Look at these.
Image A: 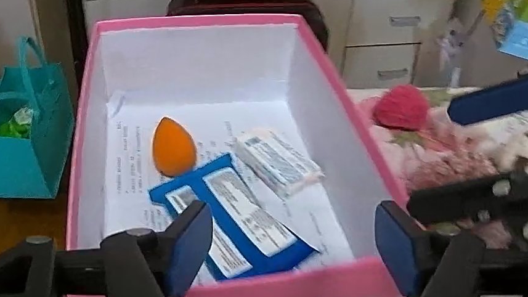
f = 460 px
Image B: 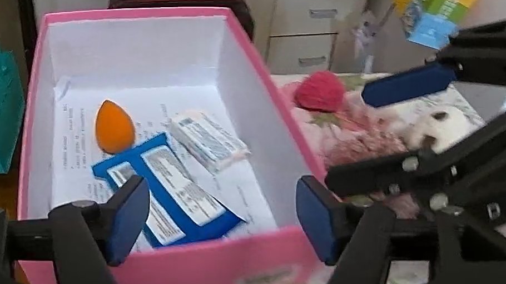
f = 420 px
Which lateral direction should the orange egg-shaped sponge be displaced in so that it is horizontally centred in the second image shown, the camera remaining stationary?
Right
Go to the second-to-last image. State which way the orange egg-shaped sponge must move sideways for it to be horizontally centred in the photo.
Right
